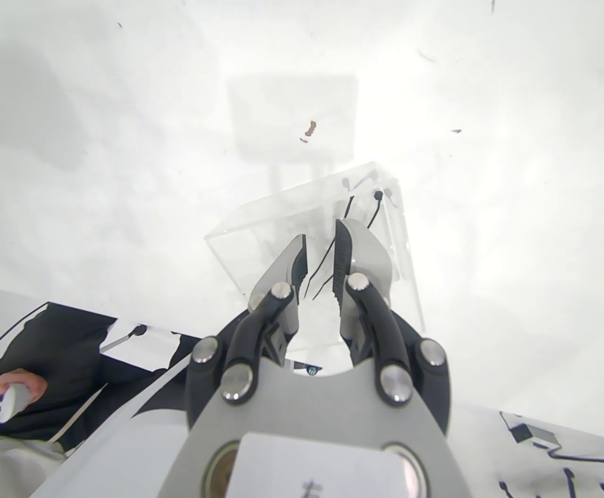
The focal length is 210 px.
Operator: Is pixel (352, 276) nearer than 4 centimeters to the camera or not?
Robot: Nope.
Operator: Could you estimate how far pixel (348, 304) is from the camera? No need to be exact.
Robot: The camera is 8 centimeters from pixel (348, 304).
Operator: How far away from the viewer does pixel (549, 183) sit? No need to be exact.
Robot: That's 12 centimeters.
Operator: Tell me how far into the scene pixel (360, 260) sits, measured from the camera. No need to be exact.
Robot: Its depth is about 9 centimeters.
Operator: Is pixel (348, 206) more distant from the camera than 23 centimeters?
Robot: Nope.
